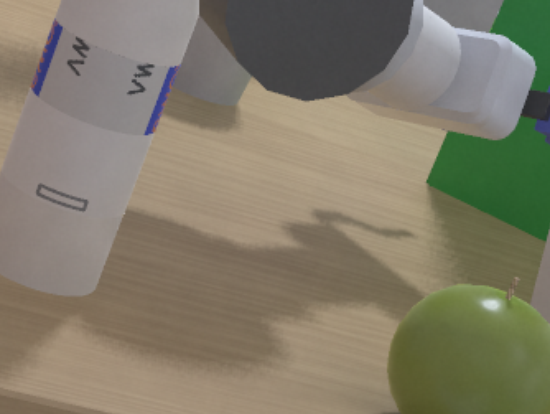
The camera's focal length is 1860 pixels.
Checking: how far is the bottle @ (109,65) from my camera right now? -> Approximately 80.8 cm
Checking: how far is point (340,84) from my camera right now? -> Approximately 95.3 cm
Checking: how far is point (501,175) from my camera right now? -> Approximately 127.3 cm
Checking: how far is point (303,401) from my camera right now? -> Approximately 83.6 cm
